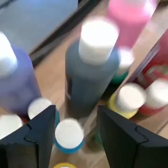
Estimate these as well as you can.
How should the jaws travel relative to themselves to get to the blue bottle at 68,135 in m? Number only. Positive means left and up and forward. (0.00, -0.04, 0.02)
